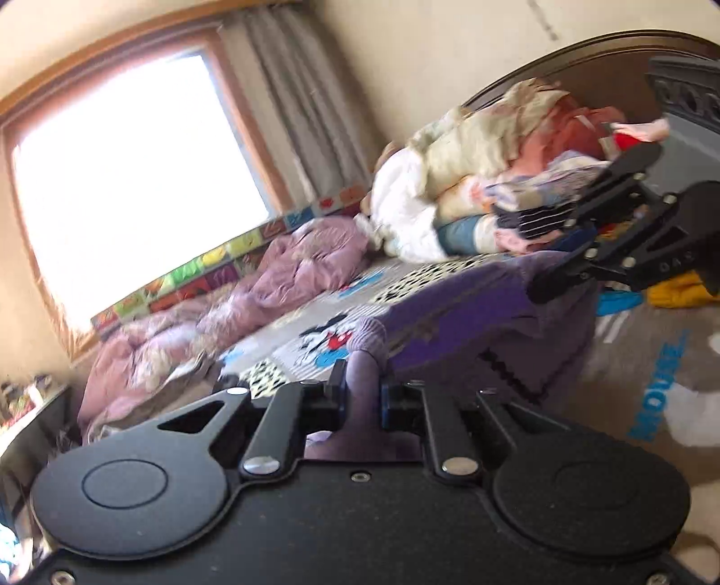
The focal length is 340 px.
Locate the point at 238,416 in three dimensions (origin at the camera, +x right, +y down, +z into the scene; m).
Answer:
(-0.032, 0.033, 0.079)

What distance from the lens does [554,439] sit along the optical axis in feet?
0.205

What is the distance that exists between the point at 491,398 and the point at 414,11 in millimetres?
1850

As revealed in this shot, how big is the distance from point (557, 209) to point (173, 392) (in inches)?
24.54

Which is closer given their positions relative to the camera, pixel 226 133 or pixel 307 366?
pixel 307 366

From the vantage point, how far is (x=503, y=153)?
2.385 feet

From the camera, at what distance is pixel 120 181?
141.5 cm

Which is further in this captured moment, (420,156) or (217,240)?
(217,240)

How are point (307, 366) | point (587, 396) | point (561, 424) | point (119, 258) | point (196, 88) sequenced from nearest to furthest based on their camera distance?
point (561, 424), point (587, 396), point (307, 366), point (119, 258), point (196, 88)

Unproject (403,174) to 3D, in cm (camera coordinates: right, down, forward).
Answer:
(14.3, -39.5, 110.3)

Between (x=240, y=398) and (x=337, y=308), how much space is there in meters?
0.981

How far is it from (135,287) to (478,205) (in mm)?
1641

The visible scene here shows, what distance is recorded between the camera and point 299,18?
65.91 inches

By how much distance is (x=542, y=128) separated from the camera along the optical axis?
0.706 m

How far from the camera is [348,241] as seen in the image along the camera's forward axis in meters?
1.497

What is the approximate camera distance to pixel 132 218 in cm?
146.2

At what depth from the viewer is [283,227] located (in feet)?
5.668

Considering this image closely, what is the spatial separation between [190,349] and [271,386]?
70.8 centimetres

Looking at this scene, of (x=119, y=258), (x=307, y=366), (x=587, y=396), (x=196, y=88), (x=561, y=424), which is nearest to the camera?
(x=561, y=424)

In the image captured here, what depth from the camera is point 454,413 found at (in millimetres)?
82

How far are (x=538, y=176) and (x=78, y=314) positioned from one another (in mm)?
2015

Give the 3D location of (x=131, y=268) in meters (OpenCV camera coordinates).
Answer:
(-1.216, -0.111, 1.465)

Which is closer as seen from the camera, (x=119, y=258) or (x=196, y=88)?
(x=119, y=258)
